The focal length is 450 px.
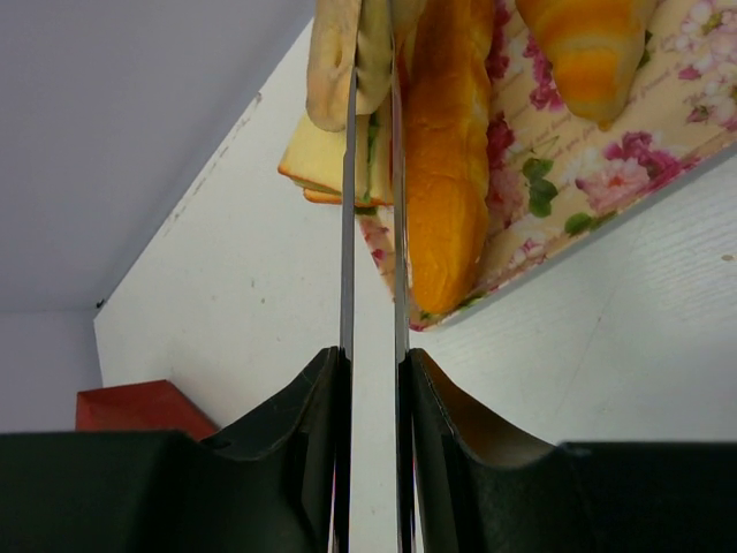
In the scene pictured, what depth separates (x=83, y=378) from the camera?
864mm

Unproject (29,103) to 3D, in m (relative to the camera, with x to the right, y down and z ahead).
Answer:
(-0.343, -0.178, 0.440)

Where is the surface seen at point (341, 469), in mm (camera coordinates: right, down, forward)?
(-10, 50, 121)

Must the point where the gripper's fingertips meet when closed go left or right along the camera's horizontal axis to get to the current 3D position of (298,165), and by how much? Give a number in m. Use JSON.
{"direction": "left", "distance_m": 0.054}

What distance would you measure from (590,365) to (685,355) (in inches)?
1.86

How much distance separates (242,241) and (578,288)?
1.210 feet

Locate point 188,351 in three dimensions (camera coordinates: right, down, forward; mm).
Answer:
(-253, 91, 603)

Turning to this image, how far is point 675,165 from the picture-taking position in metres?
0.224

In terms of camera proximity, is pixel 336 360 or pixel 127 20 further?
pixel 127 20

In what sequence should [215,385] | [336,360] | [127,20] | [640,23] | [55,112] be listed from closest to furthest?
[336,360] → [640,23] → [127,20] → [55,112] → [215,385]

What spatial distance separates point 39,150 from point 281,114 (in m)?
0.284

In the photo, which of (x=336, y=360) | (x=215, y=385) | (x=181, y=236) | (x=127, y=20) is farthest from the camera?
(x=181, y=236)

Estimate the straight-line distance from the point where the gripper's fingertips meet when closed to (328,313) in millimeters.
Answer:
263

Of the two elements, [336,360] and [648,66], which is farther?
[648,66]

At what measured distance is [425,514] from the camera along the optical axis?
96mm

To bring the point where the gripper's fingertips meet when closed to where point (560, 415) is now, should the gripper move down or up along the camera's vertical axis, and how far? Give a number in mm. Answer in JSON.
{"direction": "down", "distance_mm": 60}

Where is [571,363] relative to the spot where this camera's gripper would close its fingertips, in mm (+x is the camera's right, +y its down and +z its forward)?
(115, 29, 114)

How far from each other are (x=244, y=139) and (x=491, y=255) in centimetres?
33.6

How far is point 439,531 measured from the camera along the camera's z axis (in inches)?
2.99

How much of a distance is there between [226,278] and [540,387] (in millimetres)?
386

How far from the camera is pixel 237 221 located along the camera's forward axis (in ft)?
1.687

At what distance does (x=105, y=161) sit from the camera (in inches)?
21.53

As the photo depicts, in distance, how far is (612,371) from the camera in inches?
9.77

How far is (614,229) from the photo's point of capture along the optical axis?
0.247 m

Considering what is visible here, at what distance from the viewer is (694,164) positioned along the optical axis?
0.210m

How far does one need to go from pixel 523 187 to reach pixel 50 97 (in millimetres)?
460

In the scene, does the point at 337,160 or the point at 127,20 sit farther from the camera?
the point at 127,20
